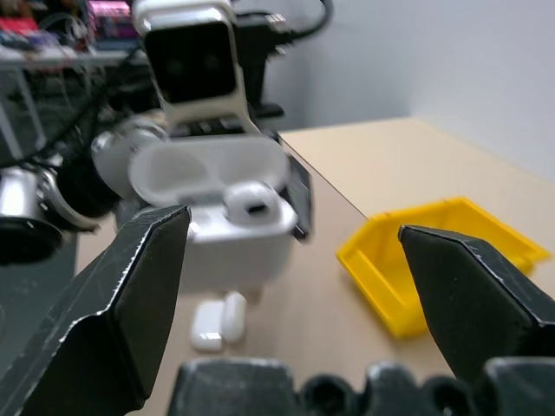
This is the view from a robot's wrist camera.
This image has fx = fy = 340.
1. From this vantage point, how far off is point (41, 151)?
27.7 centimetres
2. Which is more close to camera, point (114, 251) or point (208, 101)?
point (114, 251)
3. Could you tell me how far apart point (274, 348) and point (207, 59) really are?
25.6 centimetres
4. Estimate the real-world distance between point (208, 101) and point (29, 217).
19.4 centimetres
5. What's the additional depth of point (274, 348) compared with point (207, 59)?
15.6 centimetres
6. Point (29, 217) is how far from the camera?
26.7 centimetres
7. What depth would a depth sensor at the camera report for point (123, 358)?
6.0 centimetres
